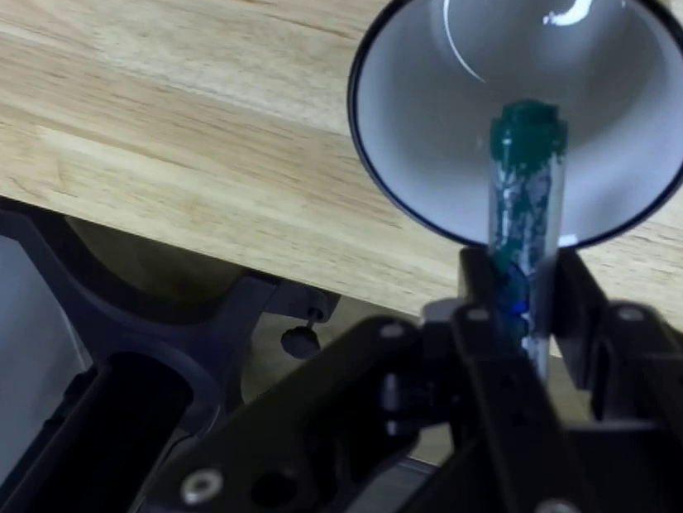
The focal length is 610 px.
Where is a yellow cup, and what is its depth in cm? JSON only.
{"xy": [435, 107], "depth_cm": 21.5}
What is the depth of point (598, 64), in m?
0.228
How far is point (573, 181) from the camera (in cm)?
20.5
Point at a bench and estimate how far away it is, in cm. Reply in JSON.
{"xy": [154, 75], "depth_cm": 29.2}
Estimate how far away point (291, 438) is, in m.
0.091
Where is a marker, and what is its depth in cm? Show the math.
Pixel: (528, 191)
Edges: (489, 237), (558, 238)
Size in the image = sqrt((558 - 489)^2 + (238 - 237)^2) = 69 px
Actual size ≈ 1.8 cm
Distance = focal length * actual size / size in the image = 610 * 1.8 / 69 = 15.9 cm
